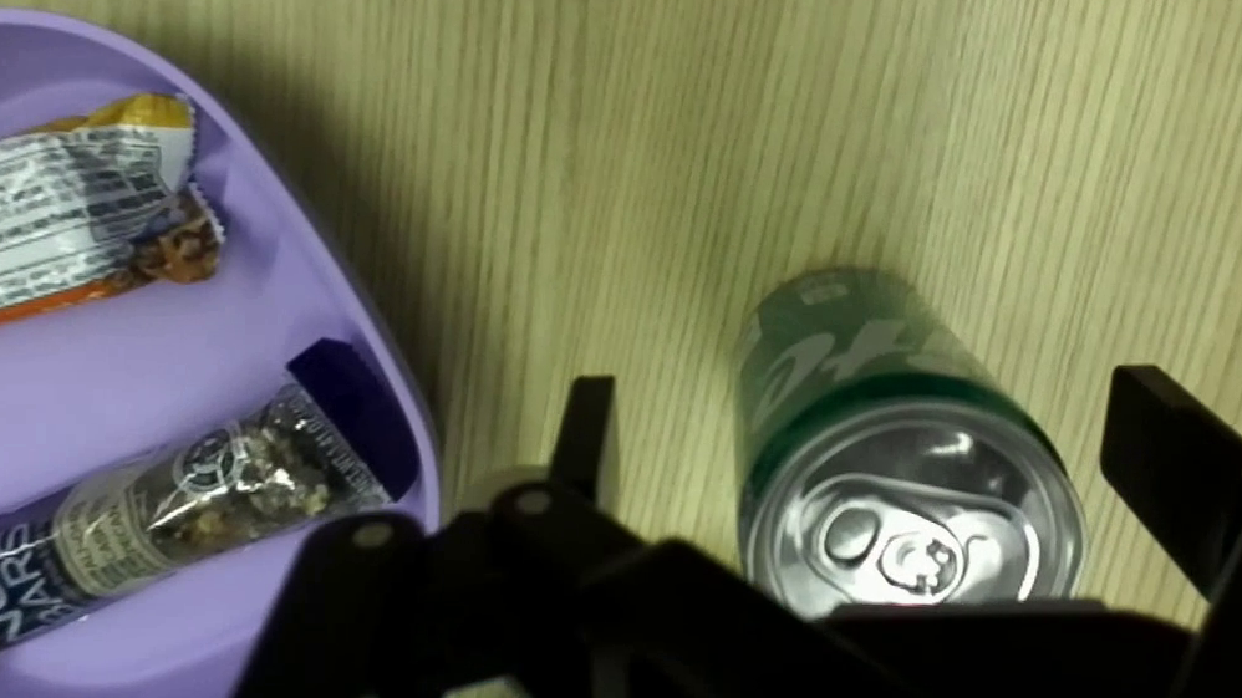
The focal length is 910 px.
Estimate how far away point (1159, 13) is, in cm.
22.6
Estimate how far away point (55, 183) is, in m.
0.206
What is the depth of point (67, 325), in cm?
24.2
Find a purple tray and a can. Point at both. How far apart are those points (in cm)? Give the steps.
Purple tray: pixel (32, 400), depth ≈ 24.7 cm
Can: pixel (907, 499), depth ≈ 14.4 cm
Difference in the image plane ≈ 21.3 cm
Depth difference = 24.7 − 14.4 = 10.3 cm
Total distance = √(difference in the image plane² + depth difference²) = √(21.3² + 10.3²) = 23.7 cm
